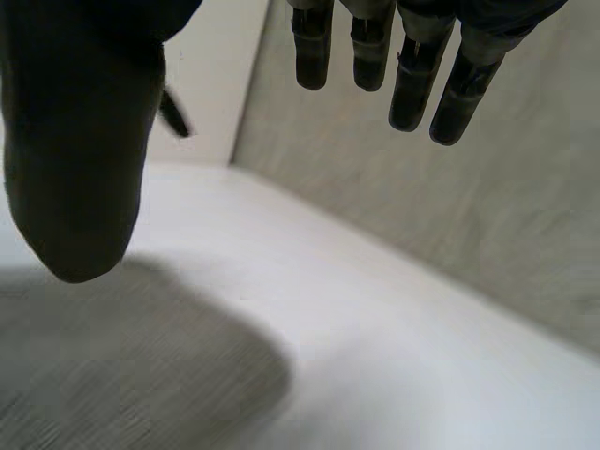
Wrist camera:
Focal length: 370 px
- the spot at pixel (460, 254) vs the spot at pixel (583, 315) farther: The spot at pixel (460, 254).
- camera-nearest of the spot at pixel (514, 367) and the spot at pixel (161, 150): The spot at pixel (514, 367).
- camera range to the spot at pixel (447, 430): 28 centimeters.
